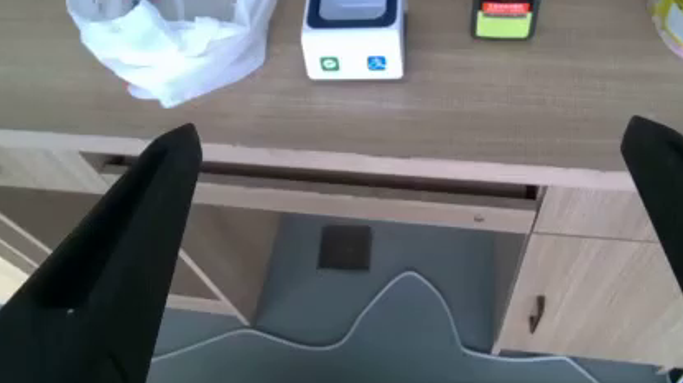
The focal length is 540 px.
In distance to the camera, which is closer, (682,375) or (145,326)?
(145,326)

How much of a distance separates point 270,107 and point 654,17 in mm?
397

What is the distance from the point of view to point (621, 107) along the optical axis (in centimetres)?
48.1

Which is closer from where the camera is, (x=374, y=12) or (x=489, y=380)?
(x=374, y=12)

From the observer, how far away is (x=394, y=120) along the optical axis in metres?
0.509

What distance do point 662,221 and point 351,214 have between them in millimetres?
532

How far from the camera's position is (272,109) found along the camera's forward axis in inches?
21.12

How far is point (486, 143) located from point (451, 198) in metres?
0.102

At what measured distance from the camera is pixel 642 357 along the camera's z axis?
95.9cm

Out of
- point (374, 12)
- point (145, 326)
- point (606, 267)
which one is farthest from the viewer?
point (606, 267)

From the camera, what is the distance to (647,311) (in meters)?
0.761

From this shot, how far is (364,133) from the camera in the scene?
0.506 meters

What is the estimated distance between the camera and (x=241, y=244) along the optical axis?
42.90 inches

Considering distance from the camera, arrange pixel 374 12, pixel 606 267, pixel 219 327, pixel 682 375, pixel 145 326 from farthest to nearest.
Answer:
pixel 219 327 > pixel 682 375 > pixel 606 267 > pixel 374 12 > pixel 145 326

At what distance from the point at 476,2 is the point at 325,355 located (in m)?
0.816

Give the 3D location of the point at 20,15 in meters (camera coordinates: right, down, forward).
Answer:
(-0.394, -0.217, 0.672)

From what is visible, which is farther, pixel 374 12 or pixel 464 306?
pixel 464 306

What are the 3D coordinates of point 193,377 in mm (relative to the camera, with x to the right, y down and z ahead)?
(-301, 379, 1139)

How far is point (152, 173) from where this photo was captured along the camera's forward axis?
0.343 feet

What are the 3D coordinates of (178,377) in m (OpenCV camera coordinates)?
(-0.332, 0.380, 1.144)

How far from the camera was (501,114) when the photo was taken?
0.495 m

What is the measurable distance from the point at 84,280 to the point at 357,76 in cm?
46.2

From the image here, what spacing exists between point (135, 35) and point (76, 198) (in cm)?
66.9
